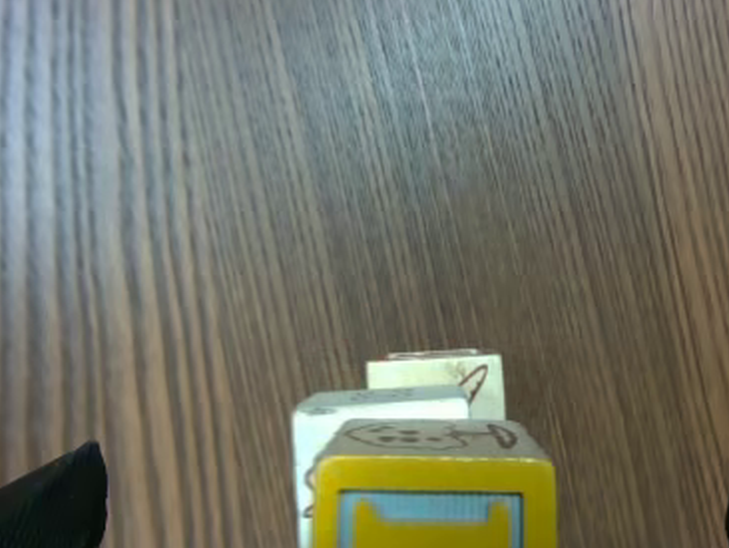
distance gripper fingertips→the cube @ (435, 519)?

Around 1.7 cm, I'd say.

